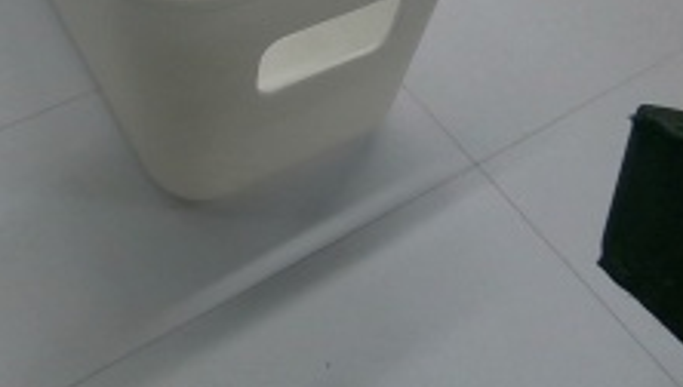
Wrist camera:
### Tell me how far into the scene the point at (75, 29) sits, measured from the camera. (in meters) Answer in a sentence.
Seen from the camera, the point at (75, 29) lies at a depth of 0.218 meters.

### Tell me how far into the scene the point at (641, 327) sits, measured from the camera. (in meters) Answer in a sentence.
Seen from the camera, the point at (641, 327) lies at a depth of 0.209 meters.

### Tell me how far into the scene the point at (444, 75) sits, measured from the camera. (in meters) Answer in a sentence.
Seen from the camera, the point at (444, 75) lies at a depth of 0.252 meters.

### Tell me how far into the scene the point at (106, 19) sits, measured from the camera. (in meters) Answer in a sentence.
Seen from the camera, the point at (106, 19) lies at a depth of 0.153 meters.

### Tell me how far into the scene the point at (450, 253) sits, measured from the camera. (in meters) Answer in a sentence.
Seen from the camera, the point at (450, 253) lies at a depth of 0.212 meters.

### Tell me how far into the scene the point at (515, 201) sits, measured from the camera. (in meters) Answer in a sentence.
Seen from the camera, the point at (515, 201) lies at a depth of 0.226 meters.

